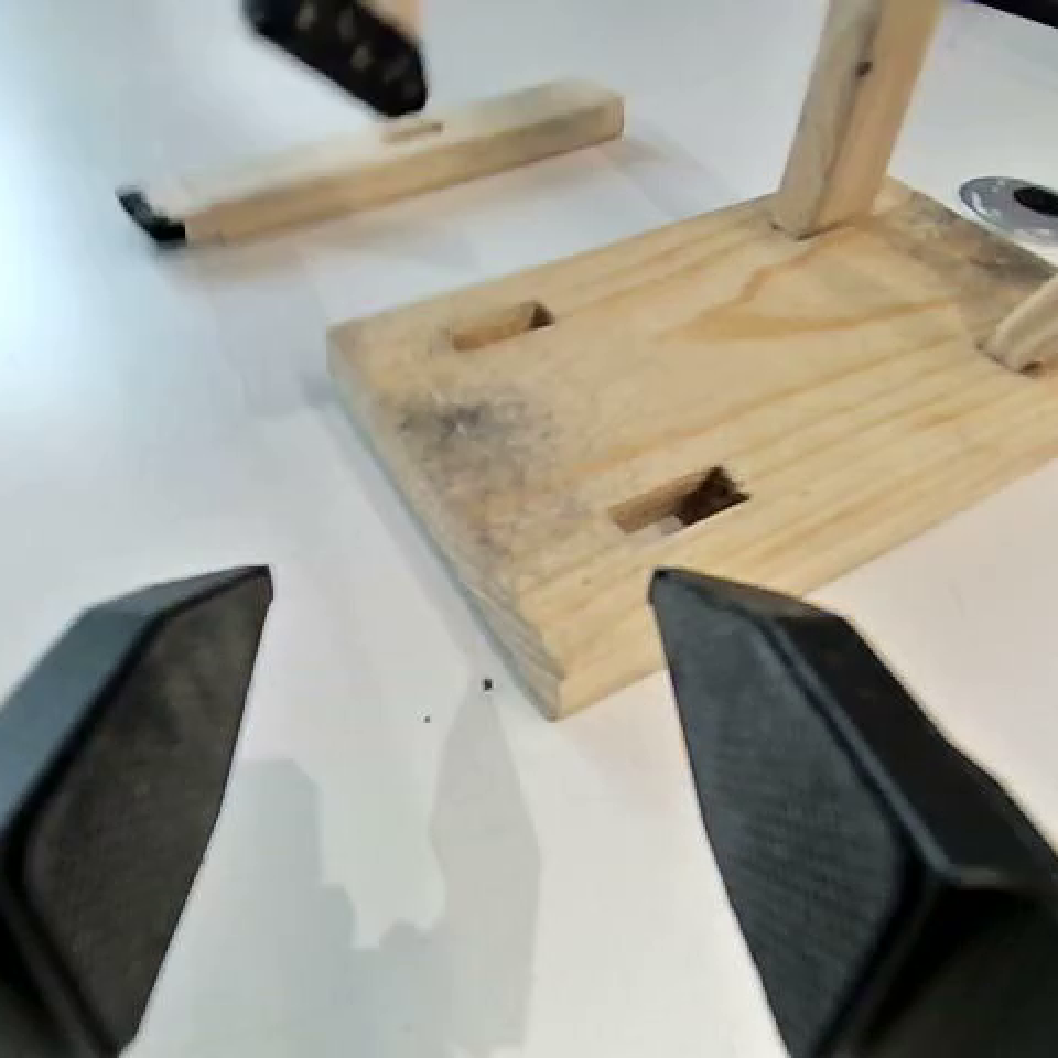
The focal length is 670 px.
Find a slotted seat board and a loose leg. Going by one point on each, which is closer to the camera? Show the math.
Slotted seat board: at (761, 419), depth ≈ 18.3 cm
Loose leg: at (386, 164), depth ≈ 29.5 cm
Comparison: 18.3 < 29.5
Closer: slotted seat board
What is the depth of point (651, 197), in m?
0.307
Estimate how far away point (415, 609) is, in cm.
17.8
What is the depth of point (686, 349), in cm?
20.1
